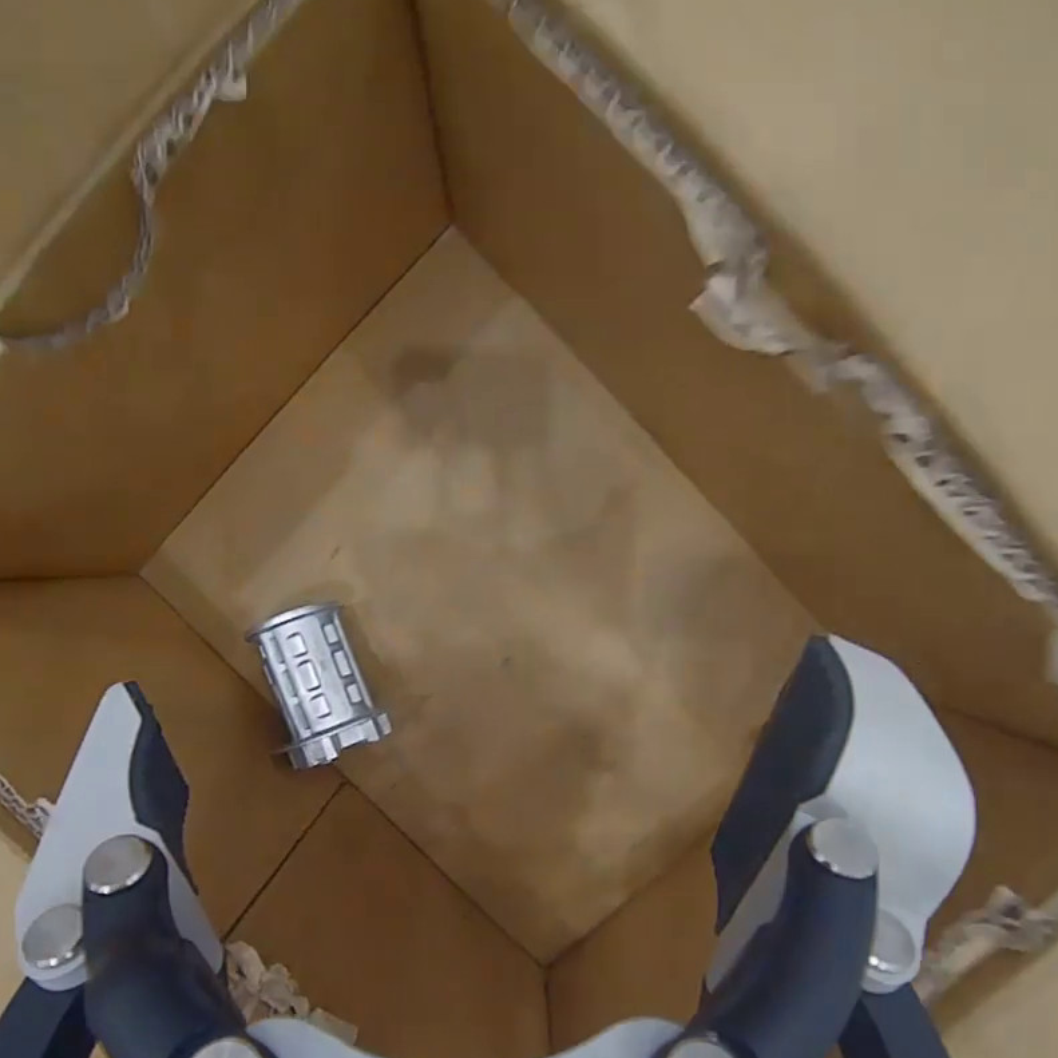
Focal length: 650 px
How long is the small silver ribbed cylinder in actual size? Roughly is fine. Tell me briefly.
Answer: Best guess, 67mm.
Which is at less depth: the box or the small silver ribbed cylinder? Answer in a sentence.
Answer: It's the box.
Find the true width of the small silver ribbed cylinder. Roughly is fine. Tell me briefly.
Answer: Looks like 39mm.
